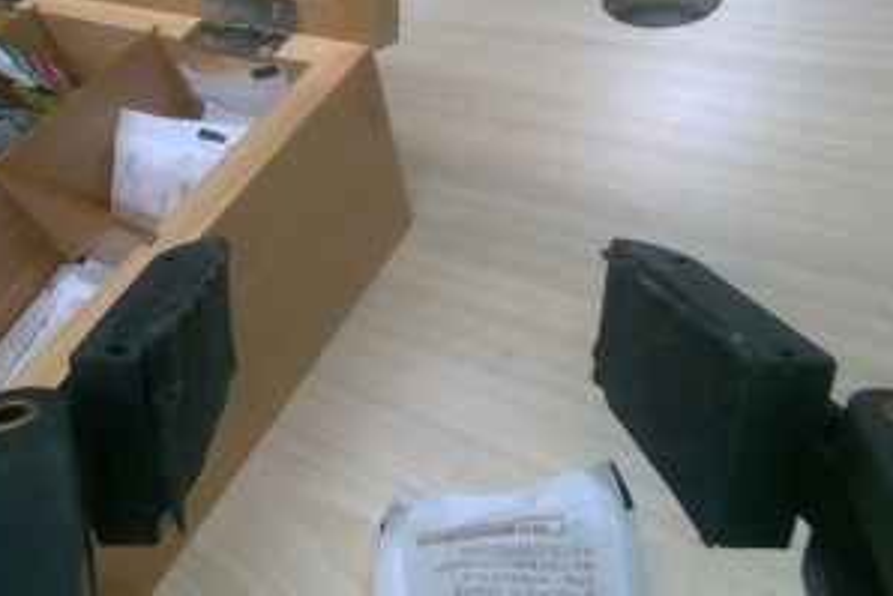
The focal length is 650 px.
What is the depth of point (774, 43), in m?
0.255
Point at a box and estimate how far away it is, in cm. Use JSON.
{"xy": [121, 4], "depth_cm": 23.5}
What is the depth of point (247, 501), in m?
0.181
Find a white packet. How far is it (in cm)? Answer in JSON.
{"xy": [540, 540], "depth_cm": 14.3}
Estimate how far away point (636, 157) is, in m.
0.232
